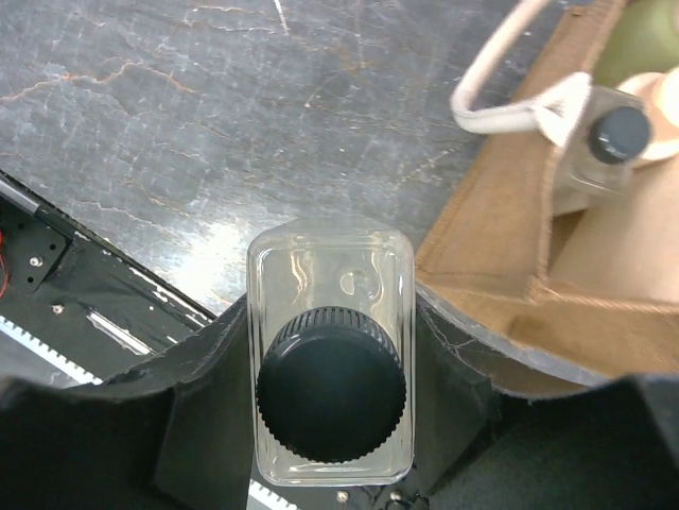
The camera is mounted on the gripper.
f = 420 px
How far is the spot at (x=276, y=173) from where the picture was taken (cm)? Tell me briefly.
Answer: 43.6cm from the camera.
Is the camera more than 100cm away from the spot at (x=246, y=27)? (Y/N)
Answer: N.
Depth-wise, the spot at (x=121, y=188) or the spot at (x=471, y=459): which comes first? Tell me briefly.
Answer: It looks like the spot at (x=471, y=459) is nearer.
